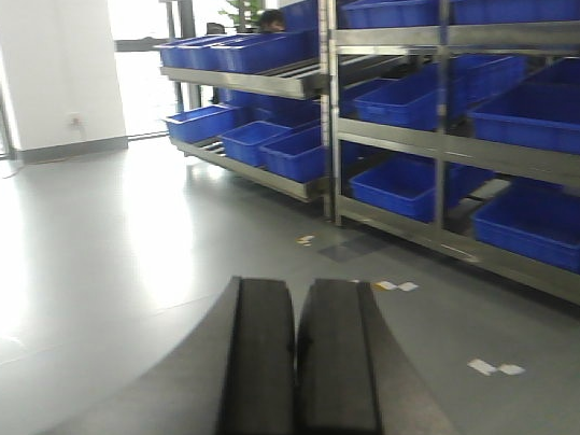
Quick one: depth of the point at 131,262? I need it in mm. 2369 mm.
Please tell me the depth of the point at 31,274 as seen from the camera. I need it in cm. 231.3 cm.
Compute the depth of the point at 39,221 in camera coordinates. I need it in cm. 293.1 cm.
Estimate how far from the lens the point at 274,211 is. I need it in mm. 2872 mm.
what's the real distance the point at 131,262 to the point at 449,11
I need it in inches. 64.4 in.
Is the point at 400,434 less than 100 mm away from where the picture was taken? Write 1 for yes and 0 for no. 1
